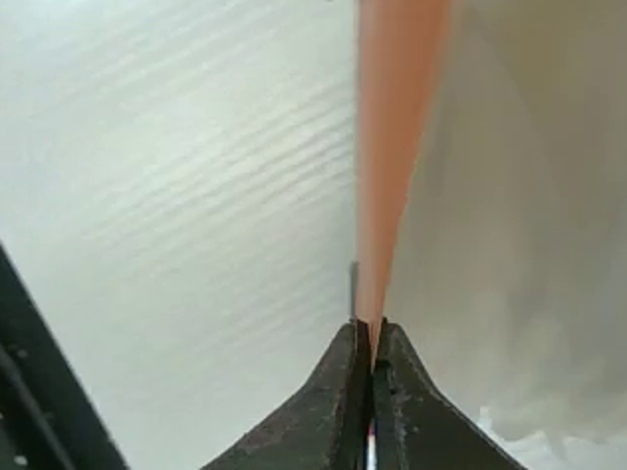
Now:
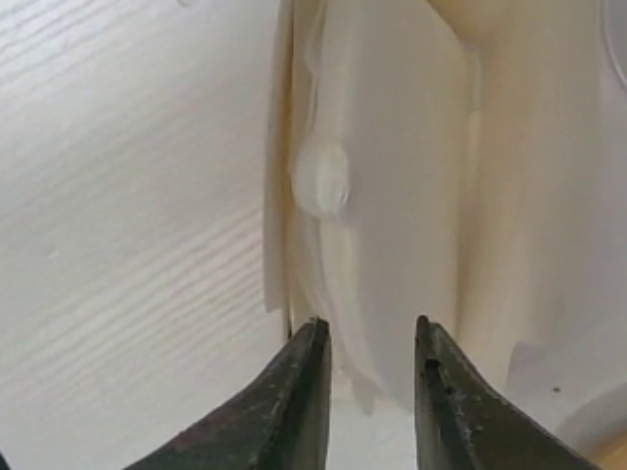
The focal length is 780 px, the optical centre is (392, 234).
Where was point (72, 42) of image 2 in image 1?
[202, 34]
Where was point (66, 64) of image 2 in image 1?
[195, 59]
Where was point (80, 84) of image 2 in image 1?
[210, 82]
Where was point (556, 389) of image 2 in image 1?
out of view
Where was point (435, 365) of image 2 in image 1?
on the gripper
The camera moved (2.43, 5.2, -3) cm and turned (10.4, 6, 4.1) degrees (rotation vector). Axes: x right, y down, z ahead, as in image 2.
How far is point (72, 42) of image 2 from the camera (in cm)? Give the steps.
Same point in image 1: (202, 34)
Lens distortion: small
Corrected for the turn = (202, 34) rotated by (-10.4, -6, -4.1) degrees = (110, 193)
Disparity in y = 193 − 42 = 151 px
Pixels from centre = 193 − 234 = -41 px
Depth = (focal length × move down − pixels from centre × move ahead) ÷ disparity = (780 × 5.2 − (-41) × (-3)) ÷ 151 = (4056 − 123) ÷ 151 = 3933 ÷ 151 = 26.0 cm
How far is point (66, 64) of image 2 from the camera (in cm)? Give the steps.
Same point in image 1: (195, 59)
Lens distortion: small
Corrected for the turn = (195, 59) rotated by (-10.4, -6, -4.1) degrees = (104, 218)
Disparity in y = 218 − 64 = 154 px
Pixels from centre = 218 − 234 = -16 px
Depth = (focal length × move down − pixels from centre × move ahead) ÷ disparity = (780 × 5.2 − (-16) × (-3)) ÷ 154 = (4056 − 48) ÷ 154 = 4008 ÷ 154 = 26.0 cm
